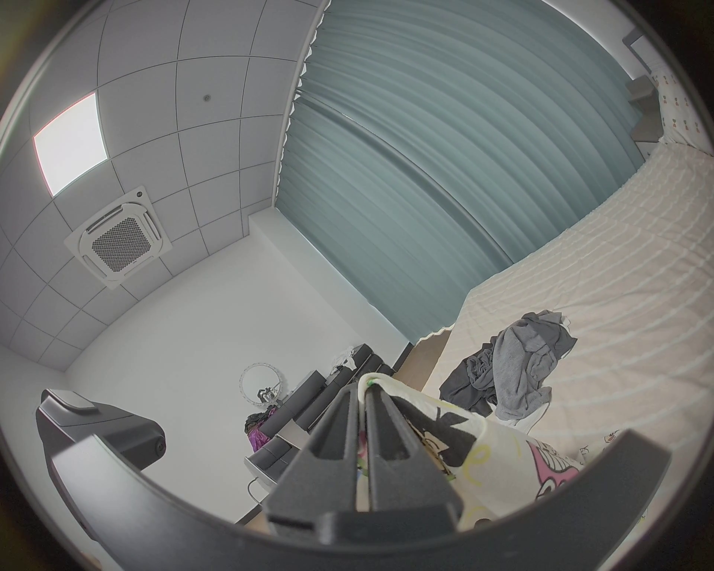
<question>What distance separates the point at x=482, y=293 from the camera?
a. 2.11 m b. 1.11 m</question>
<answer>b</answer>
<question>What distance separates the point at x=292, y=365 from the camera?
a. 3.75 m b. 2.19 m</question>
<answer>b</answer>
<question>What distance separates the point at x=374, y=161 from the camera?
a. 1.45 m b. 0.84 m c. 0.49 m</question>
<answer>a</answer>
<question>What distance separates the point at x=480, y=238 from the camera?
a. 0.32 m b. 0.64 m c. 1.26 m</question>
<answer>c</answer>
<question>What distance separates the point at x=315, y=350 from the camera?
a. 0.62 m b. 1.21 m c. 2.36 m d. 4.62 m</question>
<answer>c</answer>
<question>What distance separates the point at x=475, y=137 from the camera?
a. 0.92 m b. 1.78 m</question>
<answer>a</answer>
